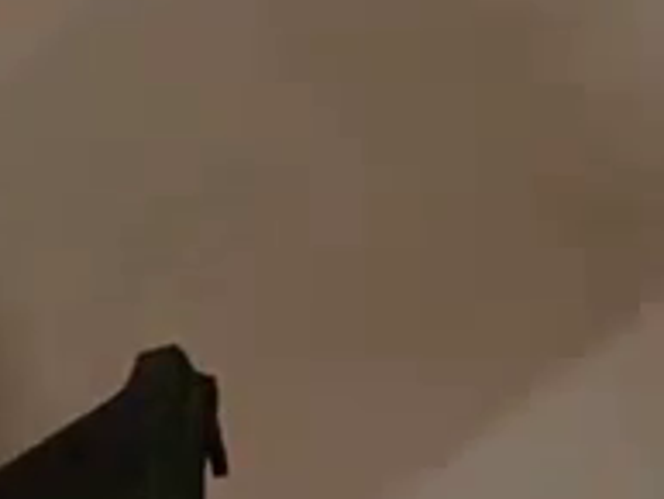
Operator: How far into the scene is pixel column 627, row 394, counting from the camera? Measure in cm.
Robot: Around 17 cm.
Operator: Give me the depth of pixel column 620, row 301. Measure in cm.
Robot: Around 16 cm.
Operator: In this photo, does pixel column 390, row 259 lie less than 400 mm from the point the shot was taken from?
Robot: Yes.
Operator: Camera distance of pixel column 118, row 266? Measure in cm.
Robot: Around 17 cm.
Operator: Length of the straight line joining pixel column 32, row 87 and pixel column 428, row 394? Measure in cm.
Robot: Around 7 cm.
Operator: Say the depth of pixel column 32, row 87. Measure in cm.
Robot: Around 16 cm.
